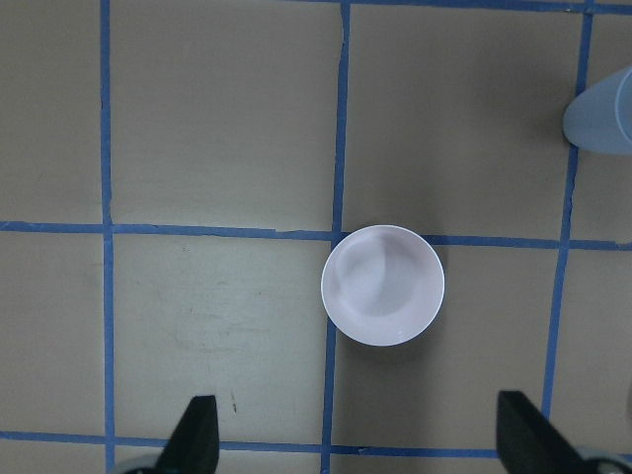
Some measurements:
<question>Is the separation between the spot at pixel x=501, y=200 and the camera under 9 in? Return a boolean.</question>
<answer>false</answer>
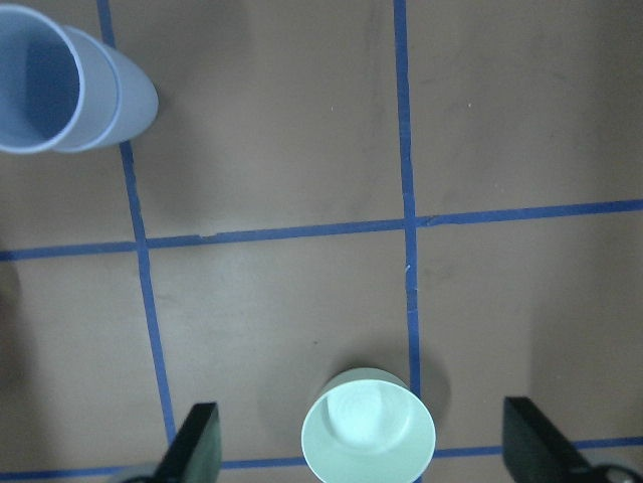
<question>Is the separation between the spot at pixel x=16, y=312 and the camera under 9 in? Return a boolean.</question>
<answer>false</answer>
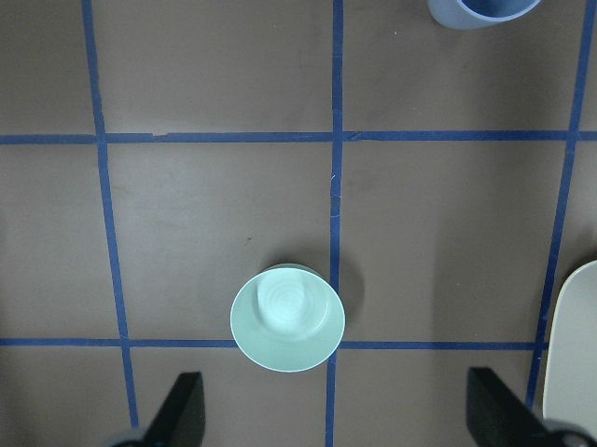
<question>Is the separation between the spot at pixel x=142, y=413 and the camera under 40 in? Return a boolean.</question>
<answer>true</answer>
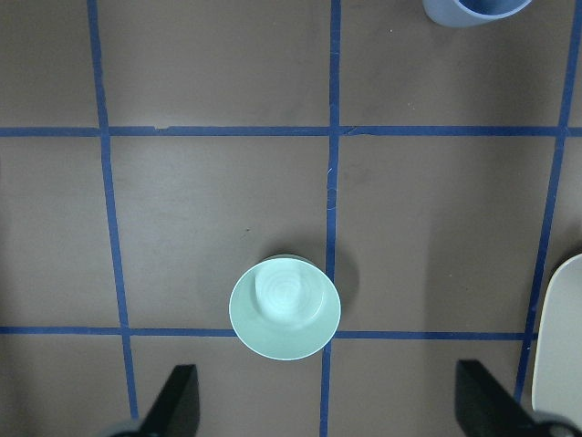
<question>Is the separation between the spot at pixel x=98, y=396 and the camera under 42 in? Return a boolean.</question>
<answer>true</answer>
